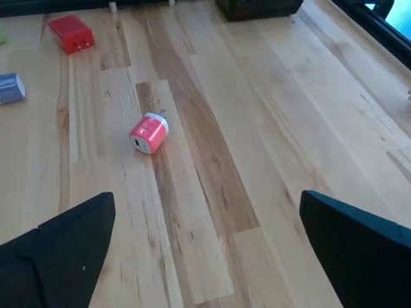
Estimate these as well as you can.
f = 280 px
> How should I move — left/right, up/down — so the gripper aims at the red block seen at (71, 35), in metres?
0.179m left, then 0.074m up
> Fingertips: closer than 0.3m to the pink plug seen at (148, 134)?
yes
> how much further forward from the fingertips to the red block seen at (71, 35)
Use metres.
roughly 0.337m
